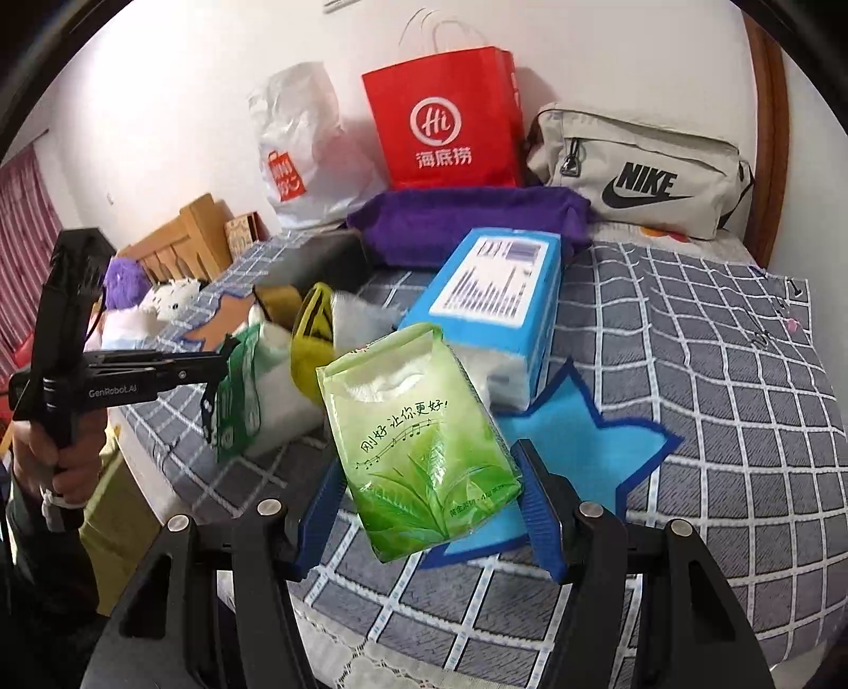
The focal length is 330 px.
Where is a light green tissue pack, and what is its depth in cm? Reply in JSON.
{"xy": [428, 465], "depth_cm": 9.3}
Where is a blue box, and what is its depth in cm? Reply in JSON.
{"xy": [493, 297], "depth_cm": 21.6}
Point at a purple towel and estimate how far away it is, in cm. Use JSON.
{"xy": [413, 228], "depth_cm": 46.4}
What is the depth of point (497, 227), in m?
0.417
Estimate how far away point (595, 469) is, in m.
0.168
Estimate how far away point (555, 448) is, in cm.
18.9
